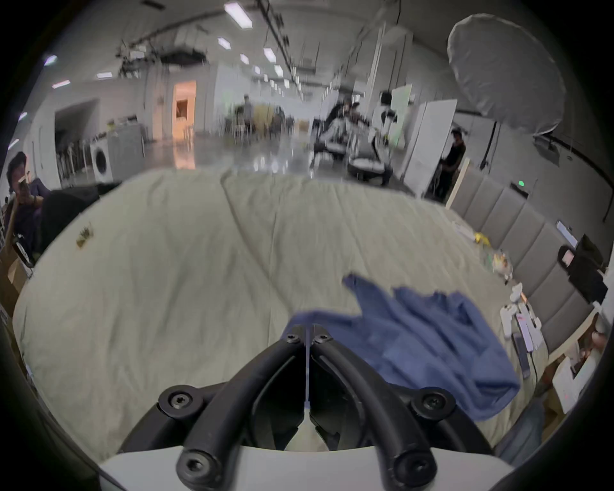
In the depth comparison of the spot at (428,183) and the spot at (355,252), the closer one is the spot at (355,252).
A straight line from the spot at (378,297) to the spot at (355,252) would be 13.8 cm long.
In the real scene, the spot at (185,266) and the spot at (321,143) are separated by 395.5 cm, point to point.
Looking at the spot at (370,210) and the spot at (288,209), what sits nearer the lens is the spot at (288,209).
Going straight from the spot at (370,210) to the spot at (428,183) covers 244.4 cm.
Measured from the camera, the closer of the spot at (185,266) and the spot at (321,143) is the spot at (185,266).
